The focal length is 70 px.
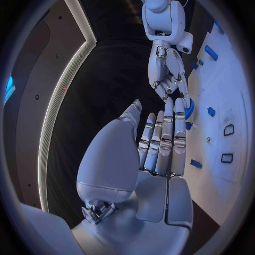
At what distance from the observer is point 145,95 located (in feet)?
2.100

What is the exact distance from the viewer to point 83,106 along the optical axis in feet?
2.538

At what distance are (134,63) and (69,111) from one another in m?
1.016

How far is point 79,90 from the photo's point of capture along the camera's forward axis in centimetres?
85.7

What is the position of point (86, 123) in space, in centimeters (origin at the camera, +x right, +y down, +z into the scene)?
(-45.9, -3.4, 72.0)

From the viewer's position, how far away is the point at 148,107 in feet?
2.027

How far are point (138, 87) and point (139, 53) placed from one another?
1.494ft

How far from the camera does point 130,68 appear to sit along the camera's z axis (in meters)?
0.725

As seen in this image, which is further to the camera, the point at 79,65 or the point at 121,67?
the point at 79,65

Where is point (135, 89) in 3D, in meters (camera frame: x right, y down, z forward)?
(0.064, -0.306, 0.671)

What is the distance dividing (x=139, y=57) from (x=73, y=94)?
1.029 m

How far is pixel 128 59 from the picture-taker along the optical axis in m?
0.756

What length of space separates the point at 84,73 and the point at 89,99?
1.623ft

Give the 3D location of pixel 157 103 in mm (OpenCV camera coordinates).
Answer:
(254, -177, 608)

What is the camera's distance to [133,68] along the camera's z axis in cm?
71.7

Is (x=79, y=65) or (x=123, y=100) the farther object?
(x=79, y=65)

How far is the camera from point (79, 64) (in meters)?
0.987

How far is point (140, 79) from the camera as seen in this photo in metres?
0.677

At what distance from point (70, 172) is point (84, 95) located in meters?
0.808

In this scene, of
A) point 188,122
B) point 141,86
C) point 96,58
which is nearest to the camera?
point 188,122

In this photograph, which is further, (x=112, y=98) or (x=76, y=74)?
(x=76, y=74)

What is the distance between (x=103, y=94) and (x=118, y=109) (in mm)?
240

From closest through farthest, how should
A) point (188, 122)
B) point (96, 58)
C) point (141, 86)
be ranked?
1. point (188, 122)
2. point (141, 86)
3. point (96, 58)
